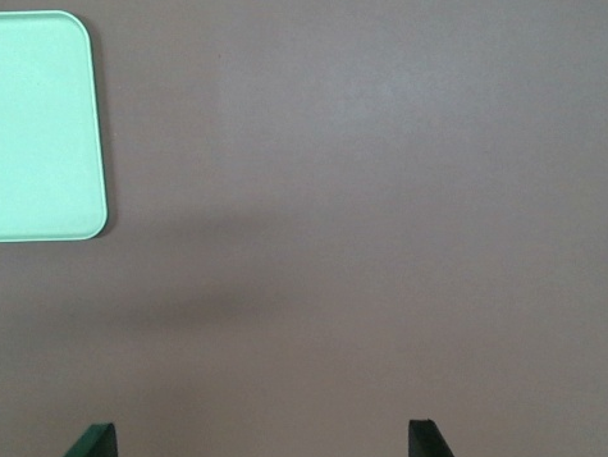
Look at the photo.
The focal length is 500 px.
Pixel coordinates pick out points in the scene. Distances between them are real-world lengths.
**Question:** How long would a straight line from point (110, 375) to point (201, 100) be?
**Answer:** Roughly 37.9 cm.

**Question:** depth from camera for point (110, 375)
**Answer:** Roughly 64.9 cm.

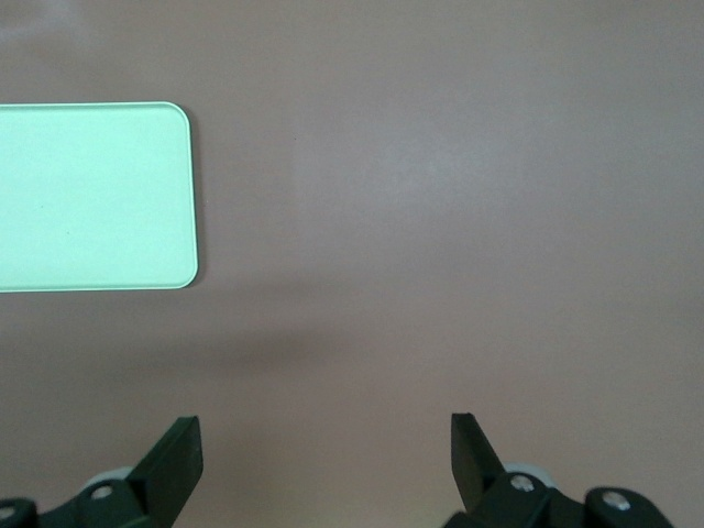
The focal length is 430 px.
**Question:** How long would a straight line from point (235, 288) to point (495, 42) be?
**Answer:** Roughly 51.5 cm.

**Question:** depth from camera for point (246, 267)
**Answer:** Roughly 63.1 cm.

